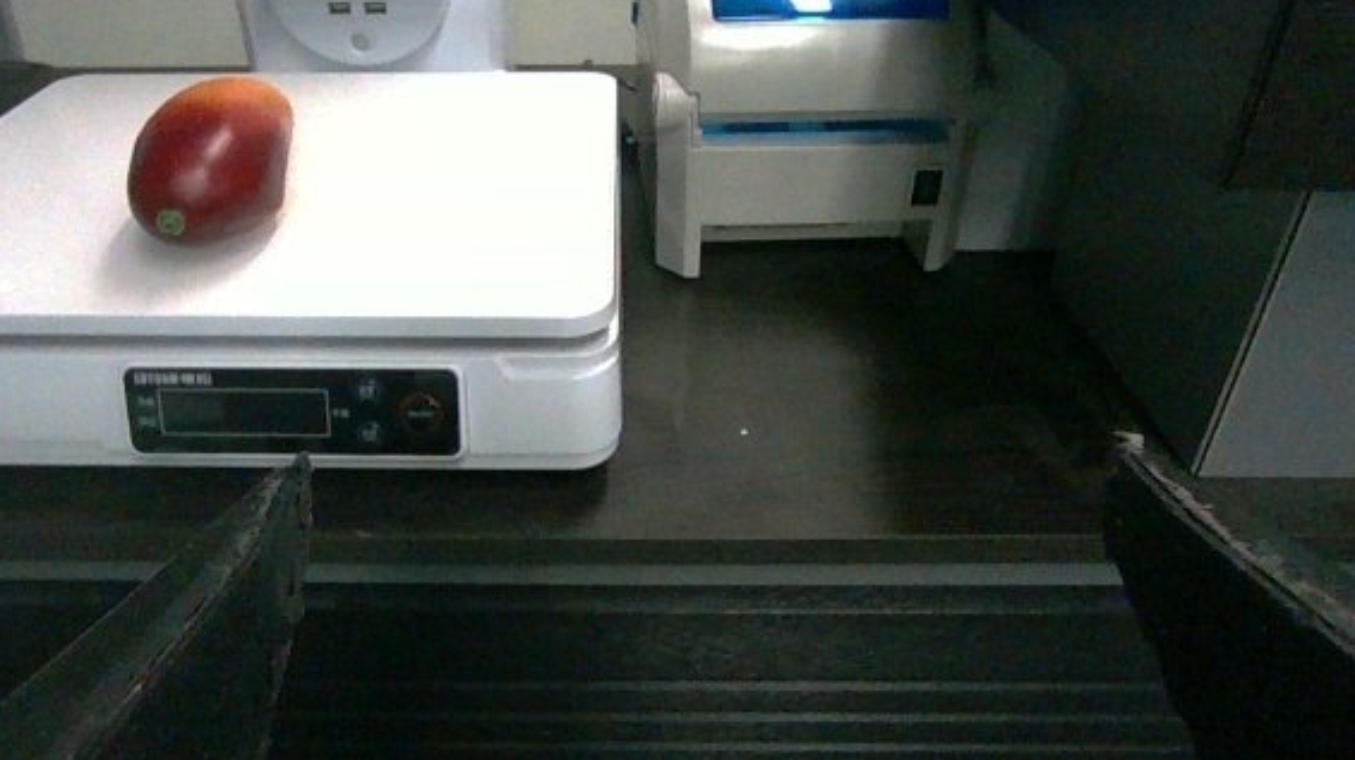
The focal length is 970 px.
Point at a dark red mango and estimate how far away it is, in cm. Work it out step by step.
Location: (209, 157)
Endpoints: (130, 160), (288, 160)
Size in the image = 288 - 130 = 158 px
True size ≈ 6.2 cm
Distance from the camera = focal length × true size / size in the image = 970 × 6.2 / 158 = 38.1 cm
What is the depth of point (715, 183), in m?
0.526
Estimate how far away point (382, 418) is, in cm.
37.2
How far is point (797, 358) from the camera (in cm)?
49.1
